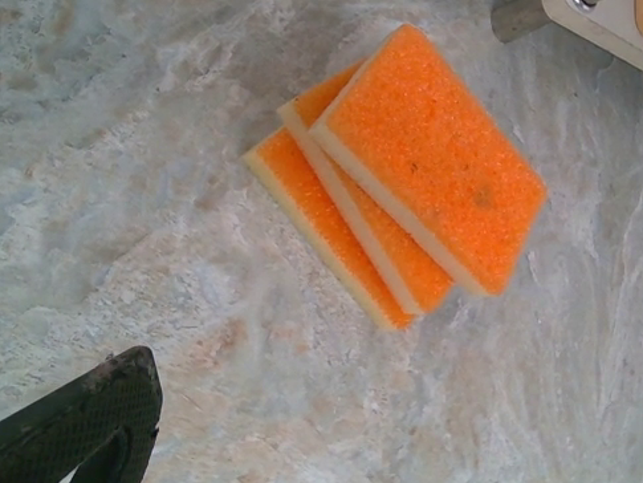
1. Determine whether the sponge at pixel (407, 130) is within 7.2 cm of the end-effector fingertips.
no
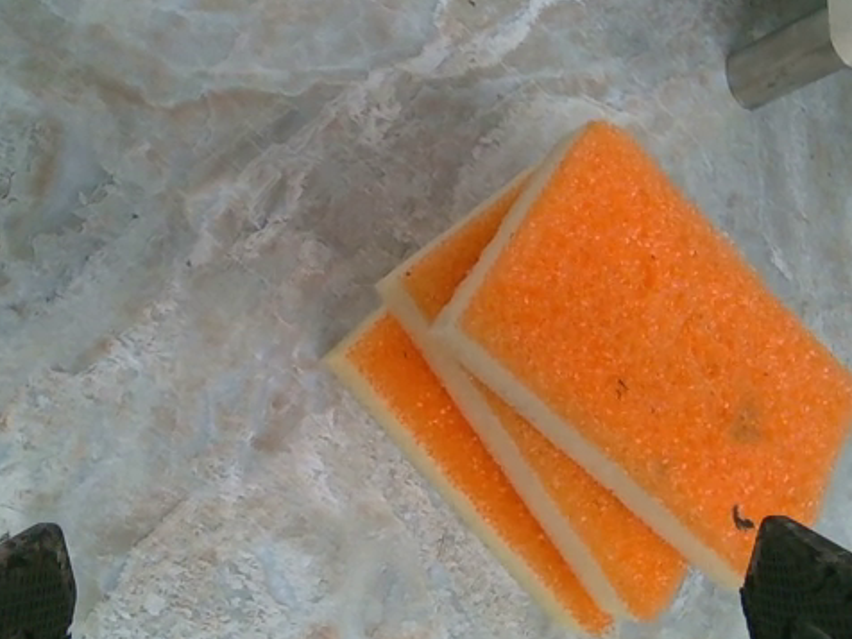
2. Determine whether the pale orange sponge at pixel (609, 314) is within 7 cm of the end-effector fingertips.
no
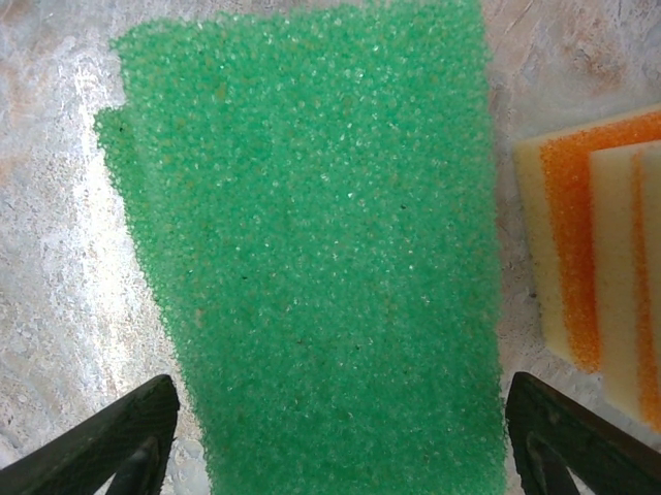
3. Determine whether the pale orange sponge at pixel (552, 160) is within 20 cm of the end-effector fingertips.
yes
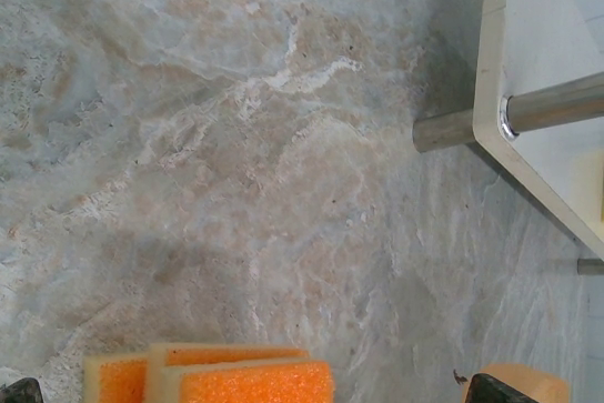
4. Determine whether the pale orange sponge at pixel (165, 354) is within 4 cm of the end-effector fingertips.
no
